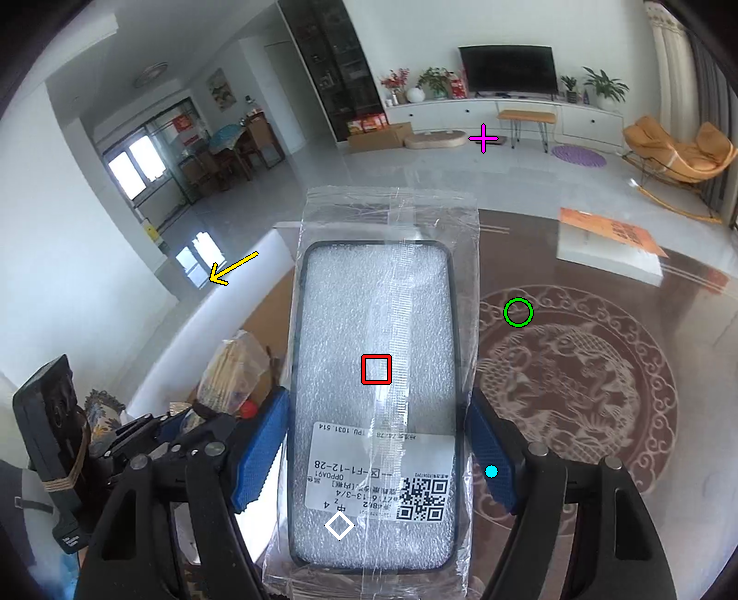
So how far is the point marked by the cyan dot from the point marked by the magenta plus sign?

283.9 cm

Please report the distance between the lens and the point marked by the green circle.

35.5 cm

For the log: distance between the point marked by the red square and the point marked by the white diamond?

7.1 cm

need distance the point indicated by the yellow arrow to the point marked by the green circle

220.5 cm

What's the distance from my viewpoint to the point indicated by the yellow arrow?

196.8 cm

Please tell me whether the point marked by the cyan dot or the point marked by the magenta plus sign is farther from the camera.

the point marked by the magenta plus sign

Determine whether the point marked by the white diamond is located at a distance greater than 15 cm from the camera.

no

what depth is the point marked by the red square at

11.6 cm

